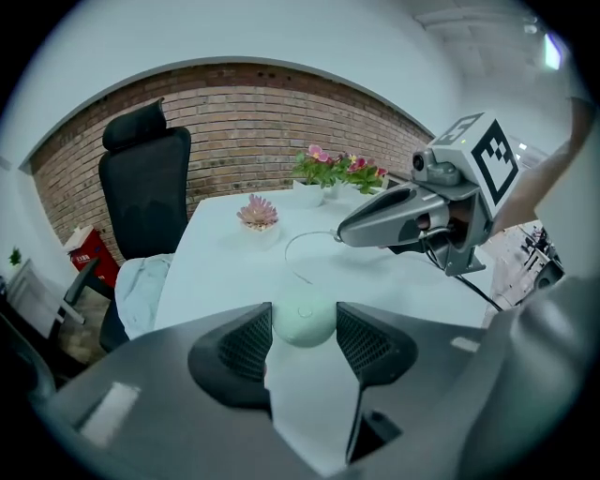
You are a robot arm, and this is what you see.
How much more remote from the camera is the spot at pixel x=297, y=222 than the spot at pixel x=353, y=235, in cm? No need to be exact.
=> 18 cm.
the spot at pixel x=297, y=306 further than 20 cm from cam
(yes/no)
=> No.
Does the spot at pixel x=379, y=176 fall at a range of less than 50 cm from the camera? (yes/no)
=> Yes.
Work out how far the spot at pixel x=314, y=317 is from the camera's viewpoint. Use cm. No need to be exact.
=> The depth is 9 cm.
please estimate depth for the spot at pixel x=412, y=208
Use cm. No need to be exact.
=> It's roughly 10 cm from the lens.
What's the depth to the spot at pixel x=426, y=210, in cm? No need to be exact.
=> The depth is 10 cm.
